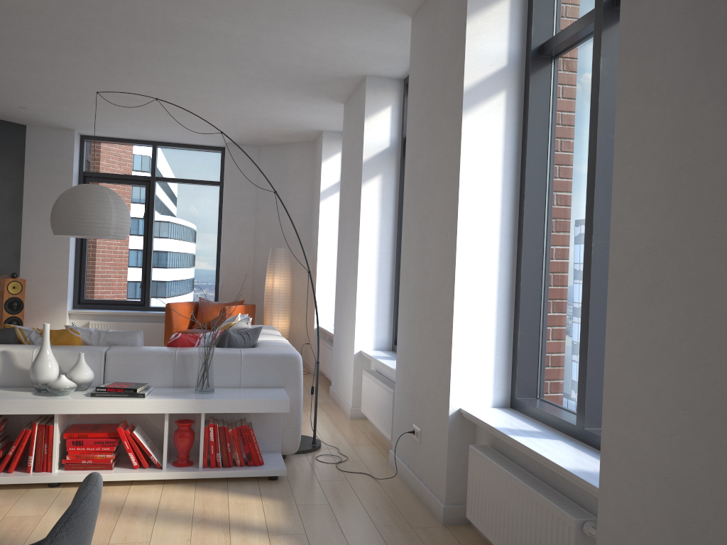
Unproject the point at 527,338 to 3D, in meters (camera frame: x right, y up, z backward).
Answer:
(0.85, -0.35, -3.28)

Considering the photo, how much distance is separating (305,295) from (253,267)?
0.99m

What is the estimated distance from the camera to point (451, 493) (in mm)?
3251

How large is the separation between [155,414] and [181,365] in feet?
1.11

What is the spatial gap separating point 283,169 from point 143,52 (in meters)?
3.56

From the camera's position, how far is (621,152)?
76.4 inches

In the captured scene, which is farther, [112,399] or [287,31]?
[287,31]

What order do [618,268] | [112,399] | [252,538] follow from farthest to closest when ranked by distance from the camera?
[112,399]
[252,538]
[618,268]

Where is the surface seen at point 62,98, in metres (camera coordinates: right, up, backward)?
(-3.24, 1.87, -6.77)

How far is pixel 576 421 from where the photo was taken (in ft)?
8.89

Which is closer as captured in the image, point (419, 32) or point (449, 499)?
point (449, 499)

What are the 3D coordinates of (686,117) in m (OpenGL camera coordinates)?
(0.86, 0.41, -1.67)

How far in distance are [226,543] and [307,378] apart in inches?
178

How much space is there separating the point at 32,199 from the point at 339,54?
530cm

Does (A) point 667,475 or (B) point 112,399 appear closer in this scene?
(A) point 667,475

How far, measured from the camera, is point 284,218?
338 inches

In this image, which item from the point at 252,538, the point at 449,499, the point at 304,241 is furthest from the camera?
the point at 304,241

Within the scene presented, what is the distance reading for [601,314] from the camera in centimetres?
267

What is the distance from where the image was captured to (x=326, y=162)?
25.4 feet

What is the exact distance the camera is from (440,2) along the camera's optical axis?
3657 mm

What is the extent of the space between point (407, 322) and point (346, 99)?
122 inches

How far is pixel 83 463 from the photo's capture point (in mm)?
3594

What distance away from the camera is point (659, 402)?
1728 millimetres
